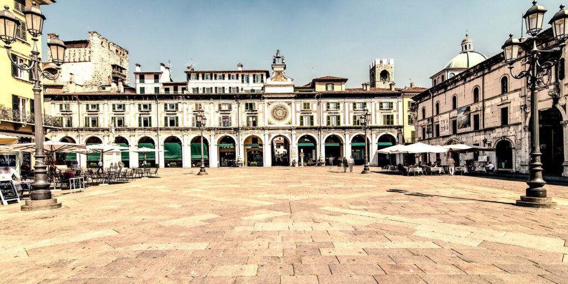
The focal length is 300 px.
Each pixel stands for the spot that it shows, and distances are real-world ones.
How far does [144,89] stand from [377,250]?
54.3 metres

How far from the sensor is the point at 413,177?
2064 centimetres

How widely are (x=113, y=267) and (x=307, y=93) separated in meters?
43.2

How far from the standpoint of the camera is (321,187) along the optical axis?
568 inches

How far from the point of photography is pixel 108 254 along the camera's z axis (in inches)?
189

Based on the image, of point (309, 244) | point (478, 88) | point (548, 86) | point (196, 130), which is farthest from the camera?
point (196, 130)

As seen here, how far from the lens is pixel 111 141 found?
27.8m

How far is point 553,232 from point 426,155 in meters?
34.4

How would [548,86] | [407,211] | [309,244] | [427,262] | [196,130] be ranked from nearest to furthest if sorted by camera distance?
[427,262]
[309,244]
[407,211]
[548,86]
[196,130]

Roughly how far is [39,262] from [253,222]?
3.86 metres

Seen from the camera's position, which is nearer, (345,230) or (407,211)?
(345,230)

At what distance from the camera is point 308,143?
47.3 m

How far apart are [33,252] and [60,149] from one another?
1402 centimetres

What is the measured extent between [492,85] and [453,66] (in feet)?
96.0

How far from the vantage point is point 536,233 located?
5.80m

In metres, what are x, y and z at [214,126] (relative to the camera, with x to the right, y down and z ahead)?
(-10.54, -2.41, 46.09)

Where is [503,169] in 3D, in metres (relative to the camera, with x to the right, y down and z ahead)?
(18.76, 2.35, 25.81)

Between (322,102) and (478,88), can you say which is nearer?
(478,88)

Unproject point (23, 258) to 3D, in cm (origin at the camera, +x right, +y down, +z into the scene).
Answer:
(-402, 180, 466)

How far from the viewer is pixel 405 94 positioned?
4791cm

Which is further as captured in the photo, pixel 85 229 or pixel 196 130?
pixel 196 130

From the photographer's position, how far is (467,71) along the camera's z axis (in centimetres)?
3041

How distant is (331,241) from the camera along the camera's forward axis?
5414mm
